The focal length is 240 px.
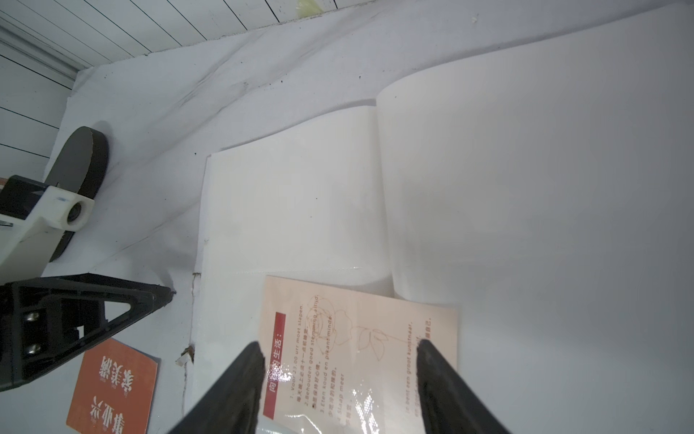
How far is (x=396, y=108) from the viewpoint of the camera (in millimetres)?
192

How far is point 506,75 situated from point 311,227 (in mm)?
172

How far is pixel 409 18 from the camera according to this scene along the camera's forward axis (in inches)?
8.10

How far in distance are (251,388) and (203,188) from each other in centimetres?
23.6

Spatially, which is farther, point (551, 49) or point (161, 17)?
point (161, 17)

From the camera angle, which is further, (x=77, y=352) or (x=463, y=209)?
(x=77, y=352)

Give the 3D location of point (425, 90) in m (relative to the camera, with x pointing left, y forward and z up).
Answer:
(-0.068, 0.186, 0.090)

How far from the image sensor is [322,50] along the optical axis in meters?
0.238

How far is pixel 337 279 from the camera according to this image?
0.600ft

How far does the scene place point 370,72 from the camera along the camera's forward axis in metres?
0.210

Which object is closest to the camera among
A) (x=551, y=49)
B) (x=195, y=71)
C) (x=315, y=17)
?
(x=551, y=49)

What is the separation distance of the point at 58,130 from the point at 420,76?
71.2 cm

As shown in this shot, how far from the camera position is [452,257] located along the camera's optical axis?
0.510 ft

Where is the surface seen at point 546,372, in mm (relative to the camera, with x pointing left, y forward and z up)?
(-111, 128, -77)

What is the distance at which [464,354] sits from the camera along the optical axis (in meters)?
0.143

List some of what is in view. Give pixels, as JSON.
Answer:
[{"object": "glossy clear film", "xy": [360, 405]}]

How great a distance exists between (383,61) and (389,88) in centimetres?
2.7

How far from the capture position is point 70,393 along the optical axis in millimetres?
300
